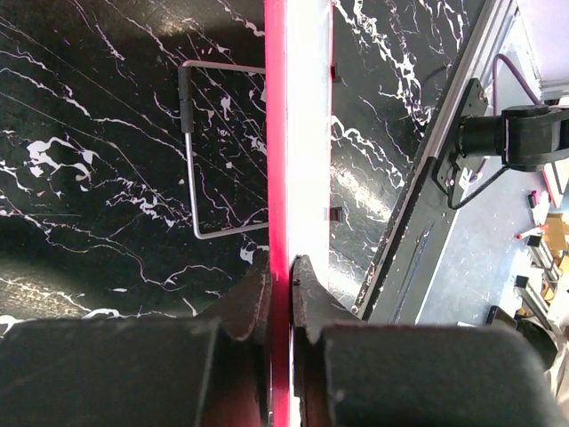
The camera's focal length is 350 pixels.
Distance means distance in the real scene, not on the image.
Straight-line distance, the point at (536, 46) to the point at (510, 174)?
270mm
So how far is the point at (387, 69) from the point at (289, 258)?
Somewhere around 413mm.
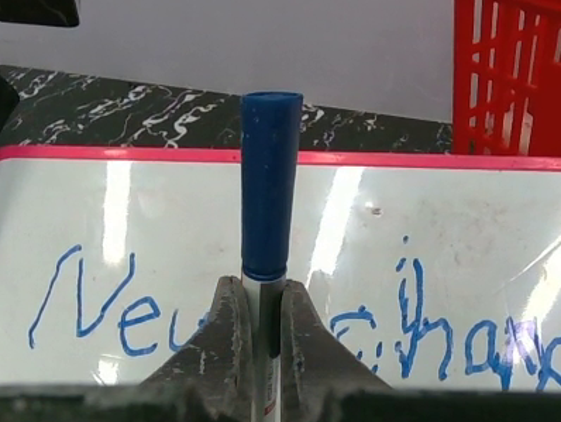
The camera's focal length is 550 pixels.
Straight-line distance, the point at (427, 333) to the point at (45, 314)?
157mm
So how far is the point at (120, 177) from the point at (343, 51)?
Somewhere around 460mm.
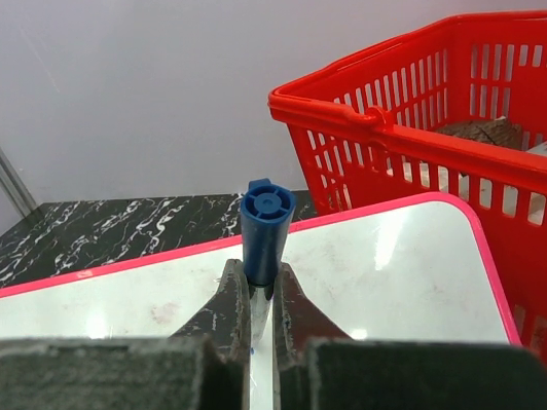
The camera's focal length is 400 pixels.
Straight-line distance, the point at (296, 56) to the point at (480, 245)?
445mm
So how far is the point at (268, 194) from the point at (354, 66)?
Somewhere around 400mm.
